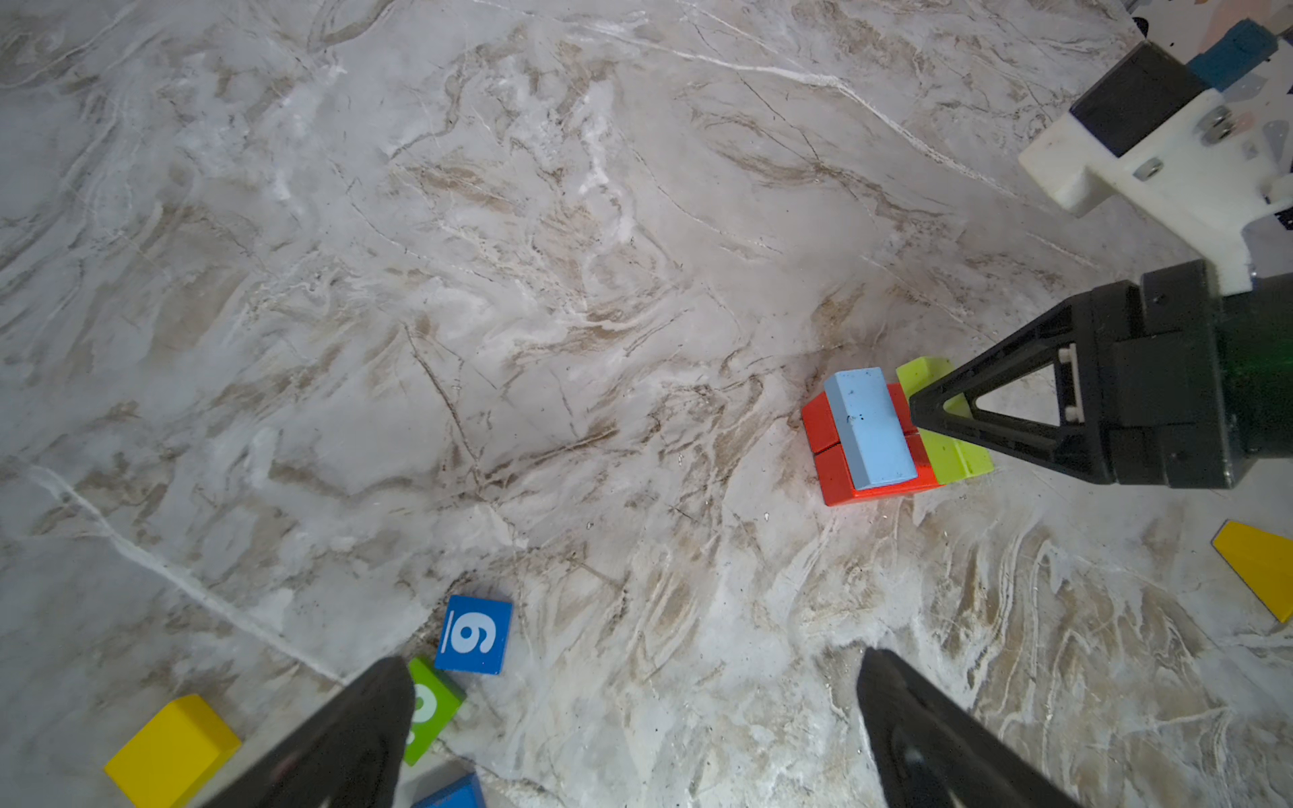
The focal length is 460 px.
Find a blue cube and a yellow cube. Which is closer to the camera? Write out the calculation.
Blue cube: pixel (478, 621), depth ≈ 21.7 cm
Yellow cube: pixel (182, 747), depth ≈ 18.7 cm
Compare the depths: 18.7 < 21.7
Closer to the camera: yellow cube
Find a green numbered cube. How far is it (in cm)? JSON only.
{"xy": [438, 694], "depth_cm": 20.6}
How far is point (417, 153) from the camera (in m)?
0.310
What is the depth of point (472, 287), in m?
0.286
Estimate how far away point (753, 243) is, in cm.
33.0
